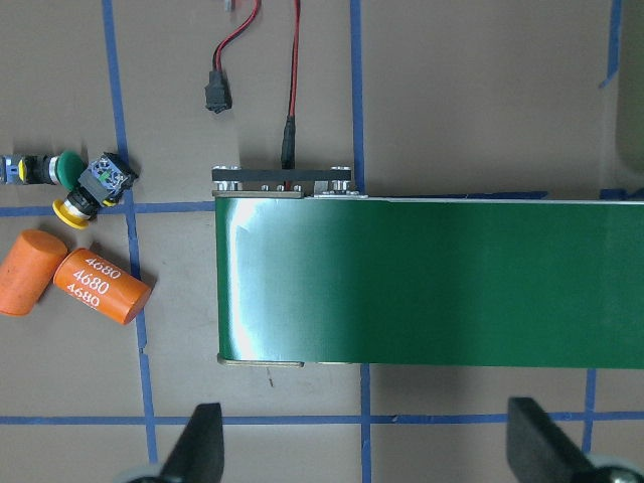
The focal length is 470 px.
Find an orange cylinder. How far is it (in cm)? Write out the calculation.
Location: (86, 276)
Edges: (89, 306), (114, 265)
Size in pixels = √((114 - 89)² + (306 - 265)²) = 48 px
Physical size ≈ 4.6 cm
Depth = focal length · physical size / size in pixels = 470 · 4.6 / 48 = 45.0 cm
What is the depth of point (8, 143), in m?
0.483
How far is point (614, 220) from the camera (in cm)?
39.4
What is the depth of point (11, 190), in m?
0.493
